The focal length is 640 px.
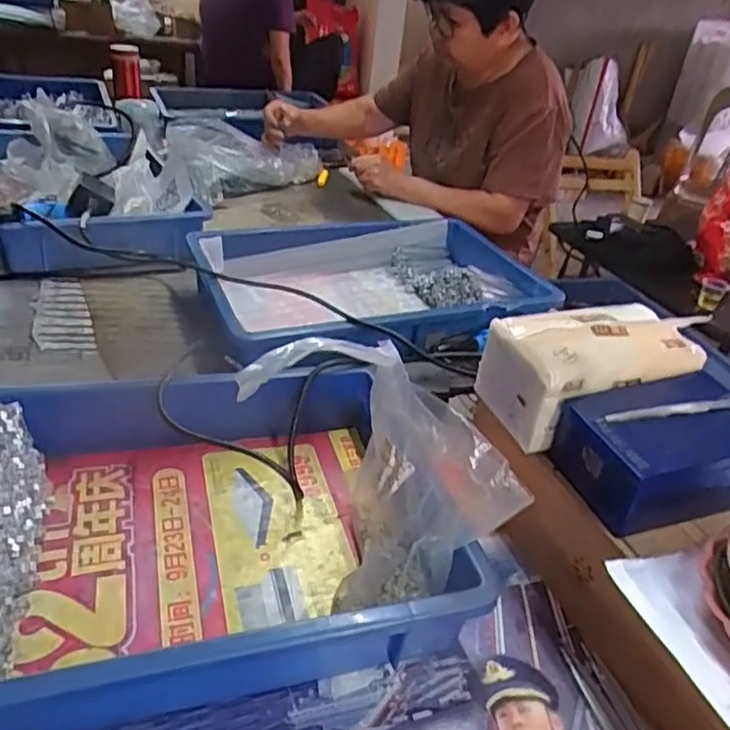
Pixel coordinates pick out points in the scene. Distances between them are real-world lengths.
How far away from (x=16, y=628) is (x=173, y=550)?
117 millimetres

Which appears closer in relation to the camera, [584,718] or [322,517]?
[584,718]

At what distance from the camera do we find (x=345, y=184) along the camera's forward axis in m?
1.258

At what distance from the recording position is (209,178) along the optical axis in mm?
1129

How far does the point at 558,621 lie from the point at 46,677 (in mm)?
363

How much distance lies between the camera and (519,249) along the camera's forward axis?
1.266 metres

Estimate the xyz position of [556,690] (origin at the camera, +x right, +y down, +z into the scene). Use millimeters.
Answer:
(137, 232, 455)

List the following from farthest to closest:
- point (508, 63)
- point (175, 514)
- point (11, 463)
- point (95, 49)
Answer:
point (95, 49) → point (508, 63) → point (175, 514) → point (11, 463)

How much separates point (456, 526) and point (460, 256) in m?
0.620

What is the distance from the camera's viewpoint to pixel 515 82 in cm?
118.0

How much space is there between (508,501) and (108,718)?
281 millimetres

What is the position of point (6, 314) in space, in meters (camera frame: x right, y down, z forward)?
(-0.425, -0.060, 0.755)

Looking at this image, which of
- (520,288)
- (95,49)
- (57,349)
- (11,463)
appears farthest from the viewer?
(95,49)

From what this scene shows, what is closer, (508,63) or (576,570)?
(576,570)

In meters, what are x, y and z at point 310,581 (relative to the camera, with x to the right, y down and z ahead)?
(-0.042, 0.168, 0.495)

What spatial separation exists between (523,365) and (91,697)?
0.362 metres

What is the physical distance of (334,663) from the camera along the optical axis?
0.429 metres

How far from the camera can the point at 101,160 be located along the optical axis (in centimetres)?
107.6

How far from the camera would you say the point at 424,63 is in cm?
130.1

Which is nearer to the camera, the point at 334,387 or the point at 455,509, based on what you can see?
the point at 455,509

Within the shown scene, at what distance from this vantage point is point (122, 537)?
50.8 centimetres

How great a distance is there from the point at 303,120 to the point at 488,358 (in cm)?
84.5

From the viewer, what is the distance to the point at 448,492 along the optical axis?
0.443 metres
